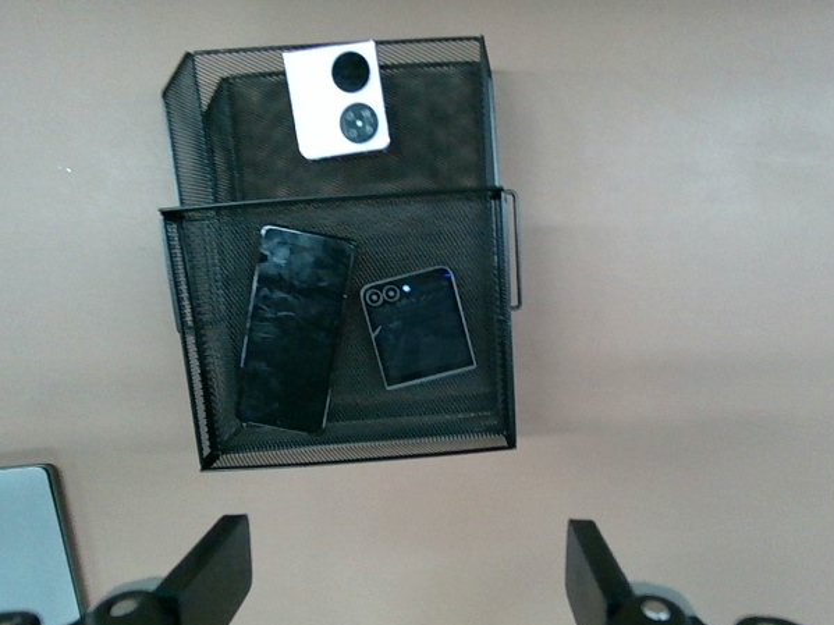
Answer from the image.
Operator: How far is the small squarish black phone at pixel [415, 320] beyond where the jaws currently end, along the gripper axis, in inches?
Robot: 9.9
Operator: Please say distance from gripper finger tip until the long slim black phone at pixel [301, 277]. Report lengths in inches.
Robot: 11.0
